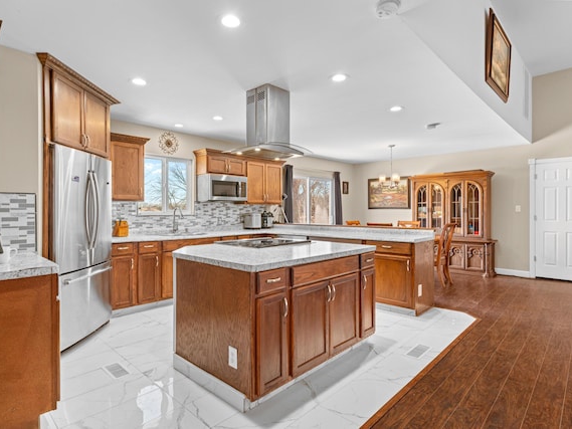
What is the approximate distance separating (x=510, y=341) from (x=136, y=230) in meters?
4.51

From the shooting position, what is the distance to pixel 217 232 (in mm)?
4921

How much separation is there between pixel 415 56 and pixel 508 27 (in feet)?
8.88

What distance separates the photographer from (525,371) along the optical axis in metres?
2.45

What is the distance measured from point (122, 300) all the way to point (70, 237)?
3.84ft

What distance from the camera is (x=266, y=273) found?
1.96 meters

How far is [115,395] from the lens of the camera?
2076mm

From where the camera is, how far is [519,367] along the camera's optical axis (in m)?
2.51

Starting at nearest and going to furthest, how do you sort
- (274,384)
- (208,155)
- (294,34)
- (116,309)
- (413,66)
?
(274,384) < (294,34) < (413,66) < (116,309) < (208,155)

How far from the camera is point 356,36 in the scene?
8.05 ft

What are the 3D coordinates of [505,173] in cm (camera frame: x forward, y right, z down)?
(627, 408, -77)

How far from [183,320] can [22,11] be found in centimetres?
231

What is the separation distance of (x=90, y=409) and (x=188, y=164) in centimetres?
393

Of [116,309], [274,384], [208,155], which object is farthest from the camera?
[208,155]

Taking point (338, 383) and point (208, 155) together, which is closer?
point (338, 383)

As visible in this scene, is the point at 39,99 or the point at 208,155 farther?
the point at 208,155

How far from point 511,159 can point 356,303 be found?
530cm

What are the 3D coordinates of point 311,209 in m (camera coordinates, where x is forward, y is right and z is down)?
(7.76, 0.58, -0.12)

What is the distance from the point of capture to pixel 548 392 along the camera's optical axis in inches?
85.4

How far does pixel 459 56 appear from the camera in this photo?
310cm

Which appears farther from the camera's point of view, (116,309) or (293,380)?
(116,309)

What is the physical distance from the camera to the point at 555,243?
5685 mm

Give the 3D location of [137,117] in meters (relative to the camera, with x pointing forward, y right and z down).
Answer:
(4.38, -1.99, -1.30)
